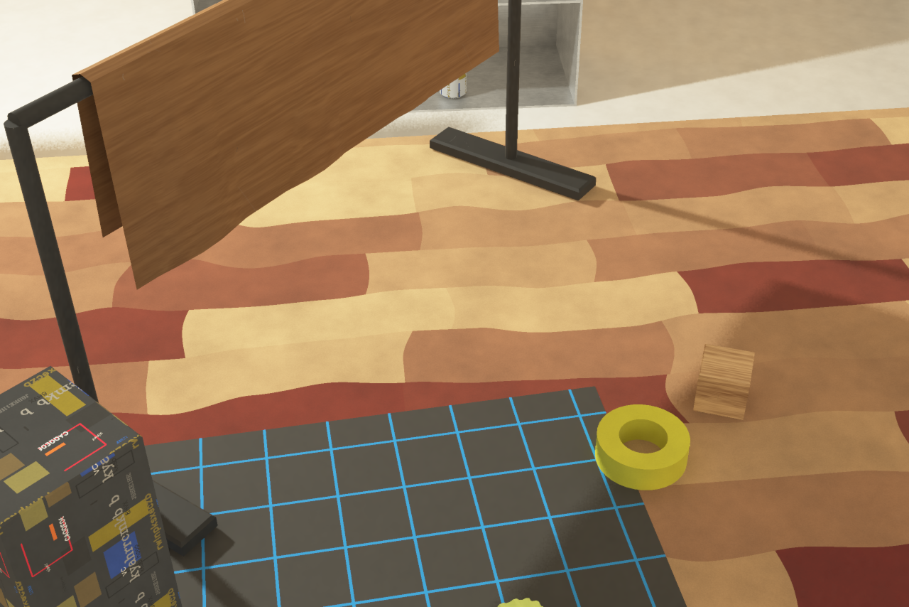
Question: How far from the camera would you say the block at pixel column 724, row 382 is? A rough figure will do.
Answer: 32 inches

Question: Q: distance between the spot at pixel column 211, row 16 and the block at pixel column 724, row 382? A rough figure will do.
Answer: 16 inches

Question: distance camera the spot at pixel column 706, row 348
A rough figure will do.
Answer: 33 inches

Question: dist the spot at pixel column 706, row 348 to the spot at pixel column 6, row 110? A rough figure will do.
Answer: 88 inches

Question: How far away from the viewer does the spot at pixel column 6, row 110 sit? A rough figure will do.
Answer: 105 inches

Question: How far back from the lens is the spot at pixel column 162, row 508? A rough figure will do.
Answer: 29 inches

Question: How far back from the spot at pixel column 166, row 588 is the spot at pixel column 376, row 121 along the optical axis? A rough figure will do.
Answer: 11 inches

